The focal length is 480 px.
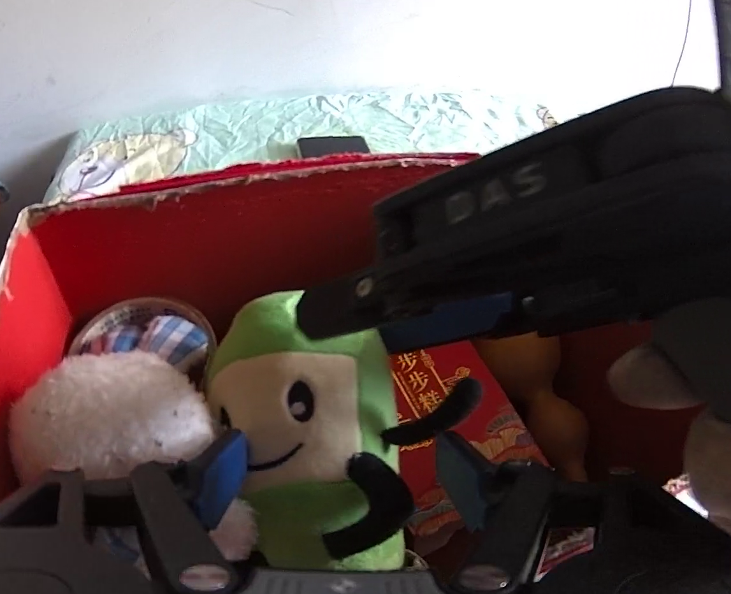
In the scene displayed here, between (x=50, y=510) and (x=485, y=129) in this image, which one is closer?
(x=50, y=510)

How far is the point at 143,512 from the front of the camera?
0.238 feet

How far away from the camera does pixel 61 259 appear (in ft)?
0.646

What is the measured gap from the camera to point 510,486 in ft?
0.306

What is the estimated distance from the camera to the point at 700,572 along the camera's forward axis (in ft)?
0.167

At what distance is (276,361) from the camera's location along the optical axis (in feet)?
0.524

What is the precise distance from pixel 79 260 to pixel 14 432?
0.106 metres

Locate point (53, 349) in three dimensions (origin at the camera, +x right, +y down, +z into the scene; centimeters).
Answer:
(-14.8, 2.3, 19.0)

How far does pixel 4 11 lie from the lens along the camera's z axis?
349 millimetres

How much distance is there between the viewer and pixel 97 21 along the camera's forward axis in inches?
16.34

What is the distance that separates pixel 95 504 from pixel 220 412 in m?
0.082

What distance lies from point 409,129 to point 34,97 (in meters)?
0.466

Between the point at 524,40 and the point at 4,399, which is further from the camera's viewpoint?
the point at 524,40

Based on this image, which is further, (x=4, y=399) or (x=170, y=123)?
(x=170, y=123)

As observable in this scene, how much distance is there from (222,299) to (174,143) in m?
0.300

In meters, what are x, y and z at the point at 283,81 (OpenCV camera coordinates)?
(-0.102, -0.275, 0.555)

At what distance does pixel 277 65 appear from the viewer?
21.15 inches

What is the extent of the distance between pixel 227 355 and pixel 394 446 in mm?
69

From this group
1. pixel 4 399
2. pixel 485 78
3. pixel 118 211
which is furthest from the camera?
pixel 485 78

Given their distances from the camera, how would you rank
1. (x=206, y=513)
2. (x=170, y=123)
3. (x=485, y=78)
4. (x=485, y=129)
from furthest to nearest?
(x=485, y=78) > (x=485, y=129) > (x=170, y=123) > (x=206, y=513)

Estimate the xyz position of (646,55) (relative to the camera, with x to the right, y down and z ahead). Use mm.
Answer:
(505, -440, 661)

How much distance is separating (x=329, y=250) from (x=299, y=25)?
0.407m

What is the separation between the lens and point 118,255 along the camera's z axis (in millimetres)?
209
